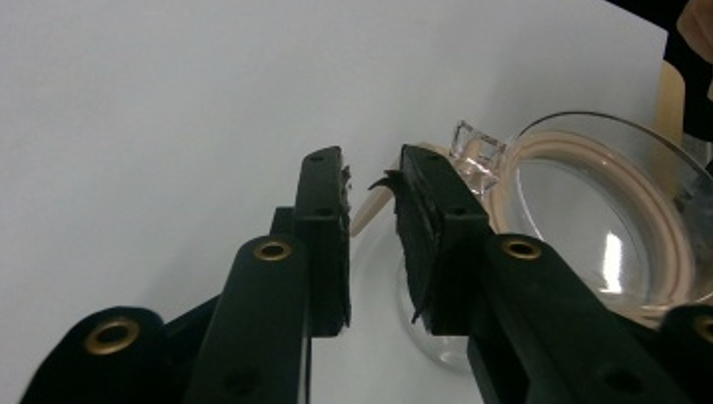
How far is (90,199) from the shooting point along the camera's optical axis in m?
0.206

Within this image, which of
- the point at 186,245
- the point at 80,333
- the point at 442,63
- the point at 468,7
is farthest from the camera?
the point at 468,7

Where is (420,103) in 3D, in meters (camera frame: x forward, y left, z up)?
(0.290, -0.042, 0.066)

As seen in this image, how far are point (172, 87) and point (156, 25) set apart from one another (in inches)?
2.08

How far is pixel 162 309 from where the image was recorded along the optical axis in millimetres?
191

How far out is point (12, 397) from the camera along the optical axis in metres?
0.163

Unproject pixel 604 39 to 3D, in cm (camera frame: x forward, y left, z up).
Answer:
(37.4, -21.2, 14.0)

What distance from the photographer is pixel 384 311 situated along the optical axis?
0.713 feet

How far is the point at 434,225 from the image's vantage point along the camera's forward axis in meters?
0.085

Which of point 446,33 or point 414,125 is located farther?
point 446,33

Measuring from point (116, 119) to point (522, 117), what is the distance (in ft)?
0.851

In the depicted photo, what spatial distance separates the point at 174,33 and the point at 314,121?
0.107 m

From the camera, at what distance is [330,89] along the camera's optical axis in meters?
0.277

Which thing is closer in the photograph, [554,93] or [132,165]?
[132,165]

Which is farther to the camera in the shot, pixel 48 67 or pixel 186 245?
pixel 48 67

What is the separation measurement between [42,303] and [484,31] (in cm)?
33.7

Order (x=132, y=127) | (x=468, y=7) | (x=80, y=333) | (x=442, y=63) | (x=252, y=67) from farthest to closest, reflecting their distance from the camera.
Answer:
(x=468, y=7) > (x=442, y=63) > (x=252, y=67) > (x=132, y=127) > (x=80, y=333)

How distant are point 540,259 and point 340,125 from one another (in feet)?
0.665

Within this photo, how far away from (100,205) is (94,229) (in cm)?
1.3

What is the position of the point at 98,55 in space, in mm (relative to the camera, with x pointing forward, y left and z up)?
(246, 152, 86)

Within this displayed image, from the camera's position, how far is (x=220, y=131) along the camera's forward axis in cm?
24.2

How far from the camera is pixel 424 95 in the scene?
0.294m

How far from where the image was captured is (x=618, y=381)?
53 mm
